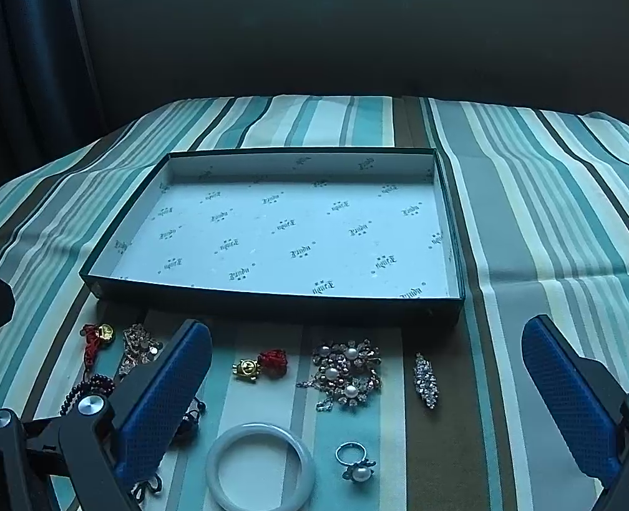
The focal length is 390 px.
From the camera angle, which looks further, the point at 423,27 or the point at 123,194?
the point at 423,27

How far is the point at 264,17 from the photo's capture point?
762 millimetres

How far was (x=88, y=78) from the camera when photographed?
851 millimetres

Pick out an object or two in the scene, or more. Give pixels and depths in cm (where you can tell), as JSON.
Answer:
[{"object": "white bangle", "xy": [261, 473]}, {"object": "striped tablecloth", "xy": [581, 236], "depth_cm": 32.1}]

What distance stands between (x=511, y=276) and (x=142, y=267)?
0.35m

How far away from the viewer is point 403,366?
0.26 metres

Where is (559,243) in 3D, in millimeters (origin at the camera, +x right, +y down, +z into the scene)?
(238, -7, 320)

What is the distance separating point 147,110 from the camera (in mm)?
979

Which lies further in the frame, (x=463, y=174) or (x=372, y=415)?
(x=463, y=174)

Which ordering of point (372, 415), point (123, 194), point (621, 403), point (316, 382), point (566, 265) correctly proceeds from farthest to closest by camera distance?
1. point (123, 194)
2. point (566, 265)
3. point (316, 382)
4. point (372, 415)
5. point (621, 403)

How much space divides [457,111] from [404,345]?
47.3 centimetres

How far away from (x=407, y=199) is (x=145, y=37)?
87.4 cm

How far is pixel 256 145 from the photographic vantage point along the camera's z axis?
516 millimetres

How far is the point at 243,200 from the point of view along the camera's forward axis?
42.0cm

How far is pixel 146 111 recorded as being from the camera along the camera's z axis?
0.98 metres

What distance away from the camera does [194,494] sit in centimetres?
20.7

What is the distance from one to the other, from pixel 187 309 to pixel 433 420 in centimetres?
21.0

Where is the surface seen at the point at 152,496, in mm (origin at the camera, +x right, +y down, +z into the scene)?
(-114, 164, 204)
